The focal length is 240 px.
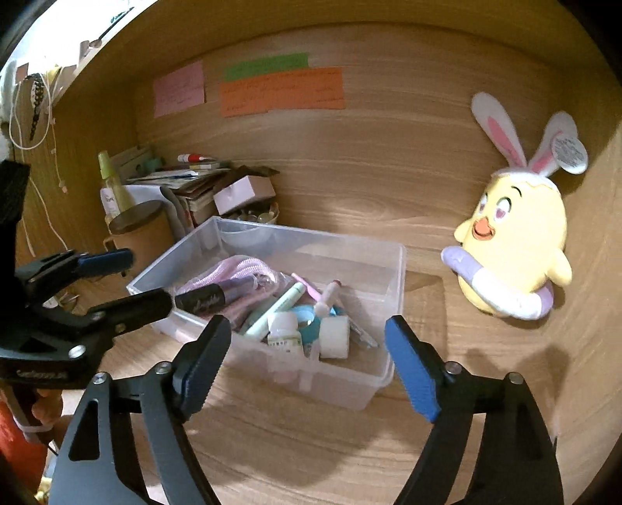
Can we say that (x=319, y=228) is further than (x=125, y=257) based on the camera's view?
Yes

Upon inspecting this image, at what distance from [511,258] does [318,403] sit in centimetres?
23.2

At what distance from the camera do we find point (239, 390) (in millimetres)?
195

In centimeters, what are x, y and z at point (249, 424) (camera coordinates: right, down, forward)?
(-5.0, 14.4, 16.7)

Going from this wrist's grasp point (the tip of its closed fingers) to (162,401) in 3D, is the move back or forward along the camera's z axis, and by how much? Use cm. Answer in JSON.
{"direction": "back", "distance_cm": 7.7}

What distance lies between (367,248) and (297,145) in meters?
0.20

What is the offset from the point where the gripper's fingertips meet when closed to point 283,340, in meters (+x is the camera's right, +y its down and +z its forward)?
(-0.020, 0.033, 0.062)

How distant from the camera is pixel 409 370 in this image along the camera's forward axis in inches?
3.21

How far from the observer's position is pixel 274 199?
39.3 cm

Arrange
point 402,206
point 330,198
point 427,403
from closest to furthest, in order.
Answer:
point 427,403 → point 402,206 → point 330,198

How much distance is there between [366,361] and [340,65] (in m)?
0.37

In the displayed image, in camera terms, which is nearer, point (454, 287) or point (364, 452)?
point (364, 452)

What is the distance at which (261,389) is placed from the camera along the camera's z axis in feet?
0.65

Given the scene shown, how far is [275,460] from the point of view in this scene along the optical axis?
140 millimetres

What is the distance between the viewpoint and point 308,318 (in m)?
0.23

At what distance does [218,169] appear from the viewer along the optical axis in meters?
0.35

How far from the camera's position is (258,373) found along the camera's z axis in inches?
7.74

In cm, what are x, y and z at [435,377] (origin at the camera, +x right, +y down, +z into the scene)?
(4.4, 4.1, 6.5)

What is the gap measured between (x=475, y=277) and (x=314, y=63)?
1.115ft

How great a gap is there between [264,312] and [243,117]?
30.5cm

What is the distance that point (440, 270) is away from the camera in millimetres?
320

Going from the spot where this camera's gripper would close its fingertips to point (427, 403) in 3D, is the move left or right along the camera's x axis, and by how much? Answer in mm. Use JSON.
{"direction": "right", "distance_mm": 39}

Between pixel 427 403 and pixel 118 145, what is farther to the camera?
pixel 118 145

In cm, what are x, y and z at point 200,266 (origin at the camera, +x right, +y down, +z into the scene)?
(-14.7, 1.3, 30.8)

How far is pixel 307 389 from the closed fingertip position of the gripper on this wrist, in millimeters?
89

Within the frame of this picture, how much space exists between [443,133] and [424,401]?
327 mm

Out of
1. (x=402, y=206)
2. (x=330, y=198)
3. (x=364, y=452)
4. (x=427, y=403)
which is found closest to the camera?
(x=427, y=403)
